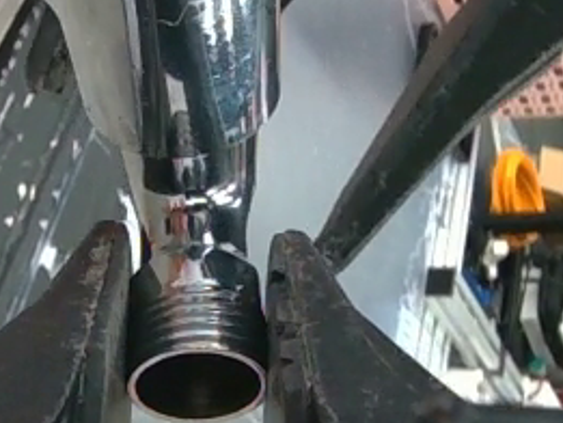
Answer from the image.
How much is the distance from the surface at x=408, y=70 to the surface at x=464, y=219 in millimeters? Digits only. 188
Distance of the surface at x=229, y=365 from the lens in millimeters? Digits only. 126
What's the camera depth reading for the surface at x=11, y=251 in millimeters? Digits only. 412
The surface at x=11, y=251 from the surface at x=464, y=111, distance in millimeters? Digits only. 301
